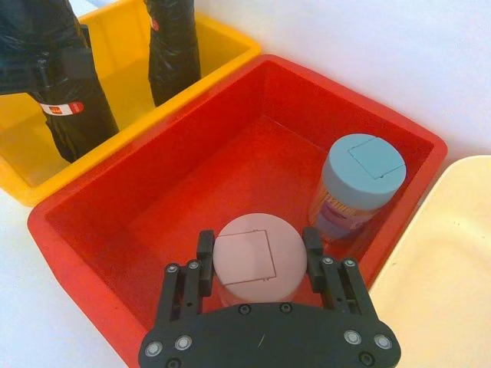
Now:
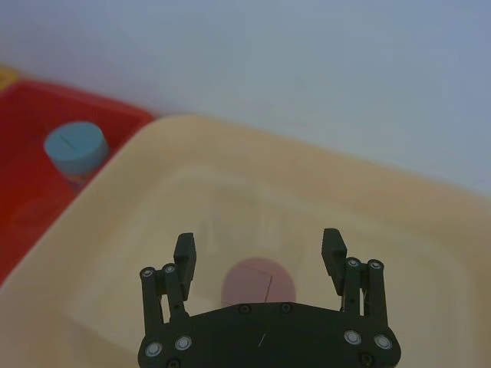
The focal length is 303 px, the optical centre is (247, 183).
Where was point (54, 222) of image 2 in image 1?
hidden
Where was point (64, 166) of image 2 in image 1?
[349, 197]
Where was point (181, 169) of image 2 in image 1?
[440, 218]
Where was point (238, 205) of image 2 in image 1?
out of view
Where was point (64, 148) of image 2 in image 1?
[357, 172]
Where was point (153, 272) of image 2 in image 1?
on the gripper
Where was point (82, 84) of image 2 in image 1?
[337, 73]
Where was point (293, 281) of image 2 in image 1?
out of view
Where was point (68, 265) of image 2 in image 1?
hidden
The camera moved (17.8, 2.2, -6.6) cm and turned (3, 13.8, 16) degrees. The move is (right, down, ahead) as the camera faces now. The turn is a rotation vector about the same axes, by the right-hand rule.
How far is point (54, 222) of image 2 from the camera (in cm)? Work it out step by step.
In image 1: hidden, so can't triangulate
Depth ~ 22.1 cm
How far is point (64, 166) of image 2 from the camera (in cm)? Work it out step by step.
In image 1: (349, 197)
Lens distortion: small
Without the rotation = (349, 197) rotated by (-3, -13.8, -16) degrees = (275, 194)
Disparity in x = 275 - 64 = 211 px
Pixels from centre = 275 - 247 = 28 px
Depth = (focal length * move right - pixels from centre * move ahead) / disparity = (303 * 17.8 - 28 * (-6.6)) / 211 = (5393.4 - (-184.8)) / 211 = 5578.2 / 211 = 26.4 cm
